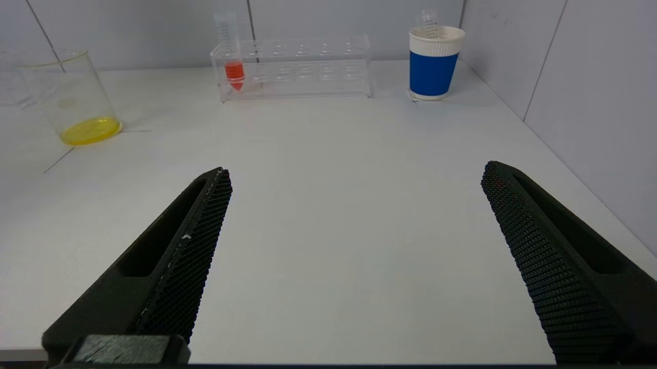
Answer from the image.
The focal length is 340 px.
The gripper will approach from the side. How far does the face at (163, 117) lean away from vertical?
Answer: 90 degrees
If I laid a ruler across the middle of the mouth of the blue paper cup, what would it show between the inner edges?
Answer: 2.7 inches
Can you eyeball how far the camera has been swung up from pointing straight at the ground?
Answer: 52 degrees
